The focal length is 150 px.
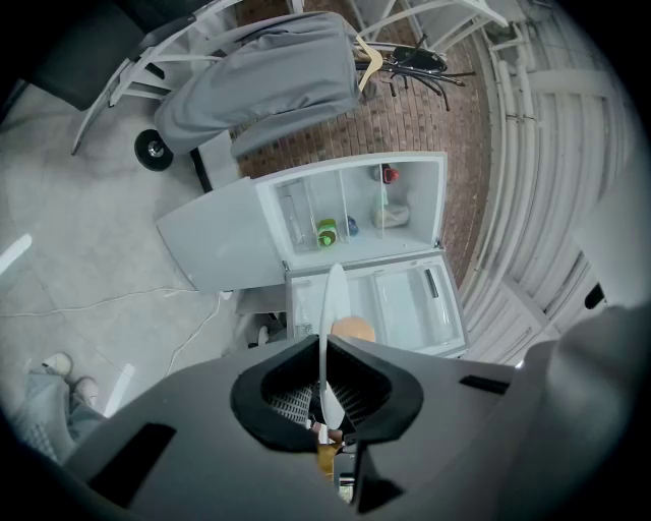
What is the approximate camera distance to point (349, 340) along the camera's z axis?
0.303ft

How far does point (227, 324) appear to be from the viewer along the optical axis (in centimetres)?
106.6

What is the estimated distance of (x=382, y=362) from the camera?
63 mm

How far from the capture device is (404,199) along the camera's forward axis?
0.859 m

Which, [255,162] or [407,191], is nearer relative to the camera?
[407,191]

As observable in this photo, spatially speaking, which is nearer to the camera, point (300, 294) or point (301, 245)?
point (300, 294)

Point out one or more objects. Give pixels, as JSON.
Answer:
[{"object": "egg", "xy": [354, 331]}, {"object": "plate", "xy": [333, 300]}]

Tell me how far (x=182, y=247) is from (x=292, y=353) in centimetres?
93.1

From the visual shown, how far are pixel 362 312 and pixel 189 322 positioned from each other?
1021mm

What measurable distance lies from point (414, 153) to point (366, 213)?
0.574 m

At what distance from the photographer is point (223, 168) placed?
92.1 cm

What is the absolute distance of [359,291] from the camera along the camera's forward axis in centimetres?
65.4

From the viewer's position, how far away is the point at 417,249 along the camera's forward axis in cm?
70.3

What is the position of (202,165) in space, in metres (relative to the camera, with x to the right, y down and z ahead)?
(-0.926, -0.736, 0.881)

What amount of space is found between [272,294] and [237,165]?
1062 mm

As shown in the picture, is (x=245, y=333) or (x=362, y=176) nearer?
(x=362, y=176)

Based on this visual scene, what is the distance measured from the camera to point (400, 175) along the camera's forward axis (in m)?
0.806

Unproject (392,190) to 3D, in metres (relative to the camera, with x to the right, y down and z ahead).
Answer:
(0.439, -0.454, 0.890)
